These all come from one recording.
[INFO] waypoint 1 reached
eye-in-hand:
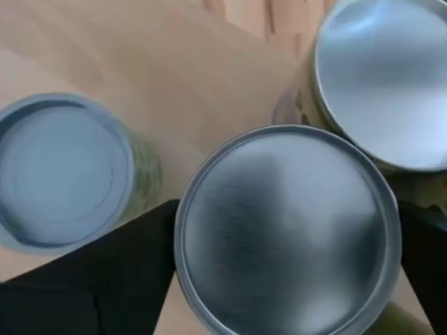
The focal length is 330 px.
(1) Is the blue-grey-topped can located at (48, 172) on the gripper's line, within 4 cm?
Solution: No.
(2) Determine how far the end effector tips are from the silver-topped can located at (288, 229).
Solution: 1.6 cm.
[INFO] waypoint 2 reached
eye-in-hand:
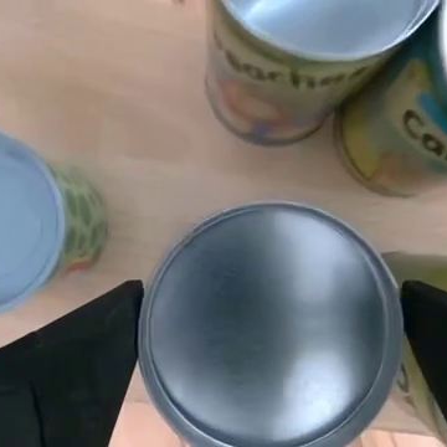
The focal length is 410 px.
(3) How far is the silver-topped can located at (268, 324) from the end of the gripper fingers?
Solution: 1.4 cm.
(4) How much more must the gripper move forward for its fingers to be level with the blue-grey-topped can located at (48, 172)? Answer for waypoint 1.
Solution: 3.0 cm.
